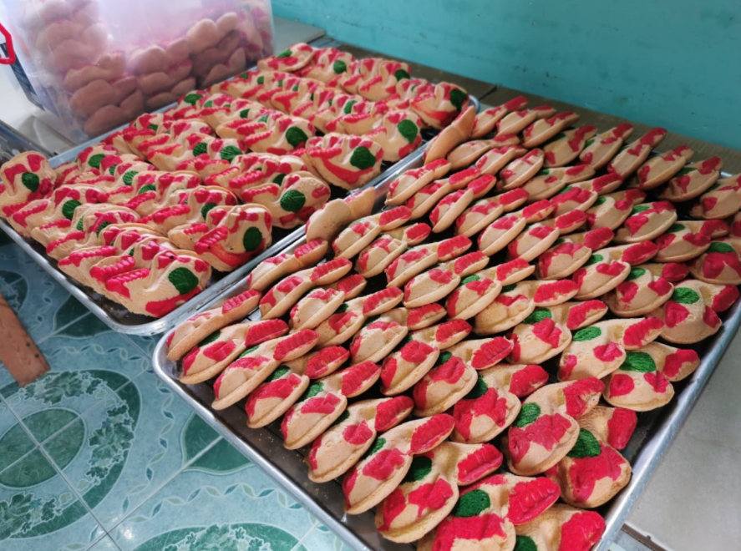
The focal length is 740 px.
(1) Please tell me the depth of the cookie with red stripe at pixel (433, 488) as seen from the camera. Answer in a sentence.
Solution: The depth of the cookie with red stripe at pixel (433, 488) is 19.4 in.
